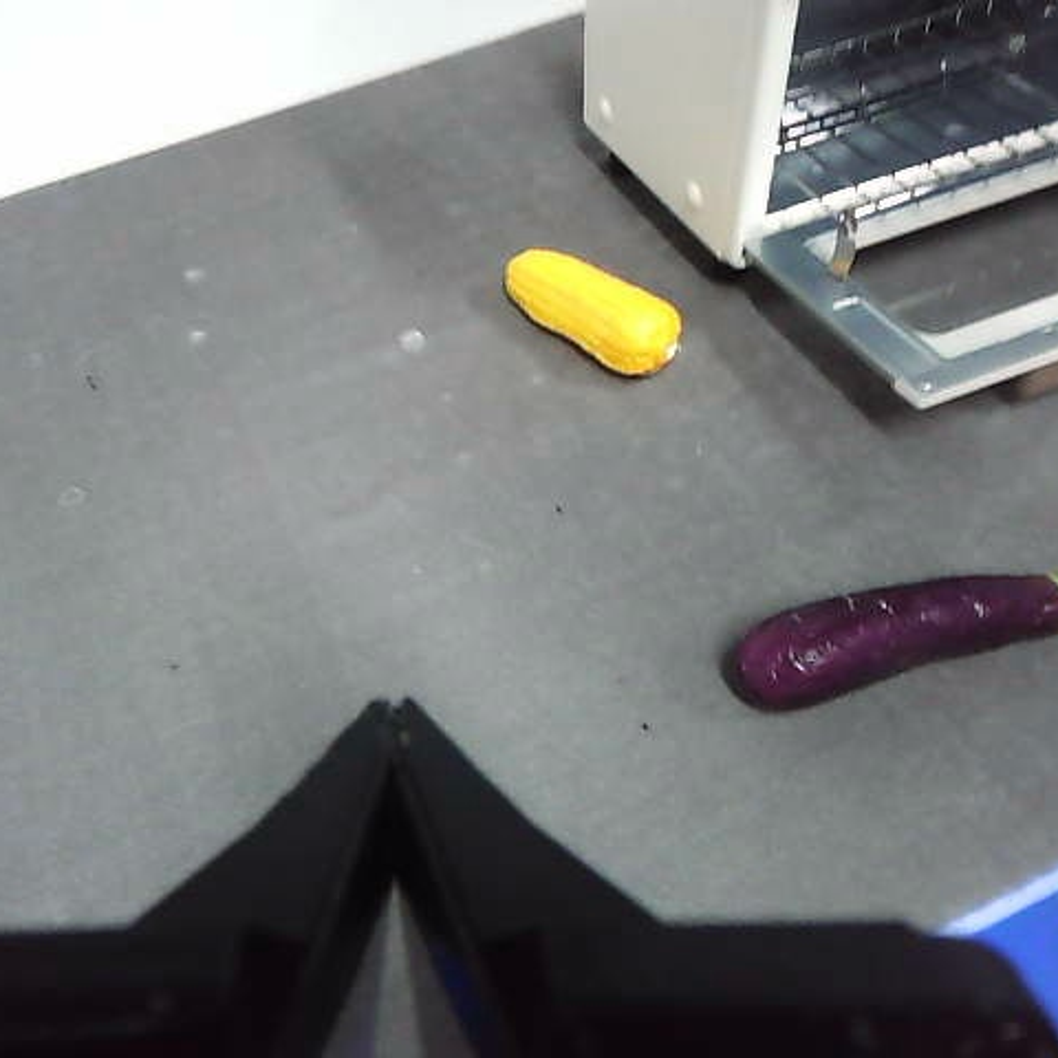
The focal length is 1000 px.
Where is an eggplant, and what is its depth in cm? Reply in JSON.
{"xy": [893, 633], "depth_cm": 42.1}
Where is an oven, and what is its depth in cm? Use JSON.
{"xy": [675, 98], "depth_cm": 59.4}
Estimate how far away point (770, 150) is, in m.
0.547
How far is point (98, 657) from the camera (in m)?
0.512
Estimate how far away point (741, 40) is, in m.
0.514
